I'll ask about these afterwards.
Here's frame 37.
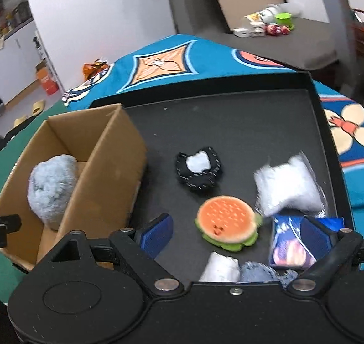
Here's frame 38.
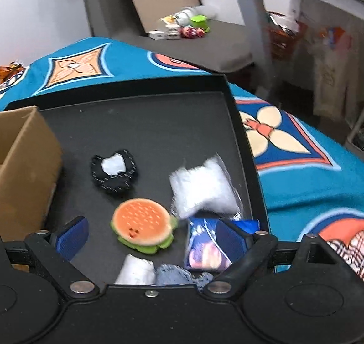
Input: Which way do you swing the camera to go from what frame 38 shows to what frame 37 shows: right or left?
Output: Left
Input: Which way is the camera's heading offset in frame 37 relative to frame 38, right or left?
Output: Left
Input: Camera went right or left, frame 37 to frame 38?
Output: Right
